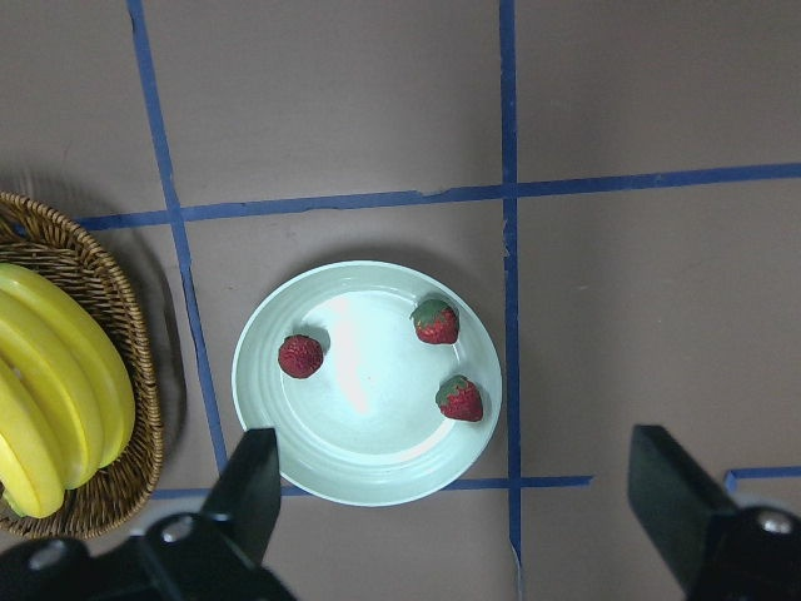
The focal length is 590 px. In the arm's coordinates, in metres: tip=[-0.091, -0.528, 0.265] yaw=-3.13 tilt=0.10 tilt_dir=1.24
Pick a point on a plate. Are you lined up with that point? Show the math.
Plate: at (366, 437)
Going straight down, the gripper lands at: (447, 242)
Gap right in the picture ≈ -0.063 m
Gap up in the picture ≈ -0.153 m
Picture right, in the arm's axes = (cos(yaw), sin(yaw)) = (cos(-3.13), sin(-3.13)) = (-1.000, -0.012)
Picture up, in the arm's axes = (-sin(yaw), cos(yaw)) = (0.012, -1.000)
Move = gap right · picture right + gap up · picture up = -0.063 · (-1.000, -0.012) + (-0.153) · (0.012, -1.000) = (0.061, 0.154) m
Goal = tip + move = (-0.091, -0.528) + (0.061, 0.154) = (-0.030, -0.374) m
Length of the move = √(0.061² + 0.154²) = 0.166 m
Lined up (within 0.02 m)? 0.166 ≥ 0.02, so no
